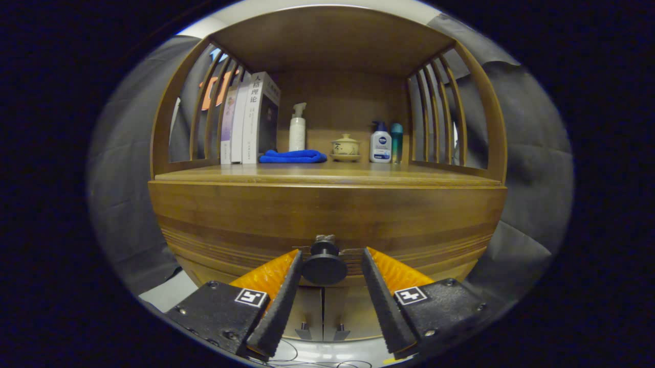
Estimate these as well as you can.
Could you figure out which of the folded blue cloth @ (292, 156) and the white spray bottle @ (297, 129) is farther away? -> the white spray bottle
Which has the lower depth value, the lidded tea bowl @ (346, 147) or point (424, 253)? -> point (424, 253)
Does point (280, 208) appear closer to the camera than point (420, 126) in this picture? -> yes
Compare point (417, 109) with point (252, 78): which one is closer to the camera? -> point (252, 78)
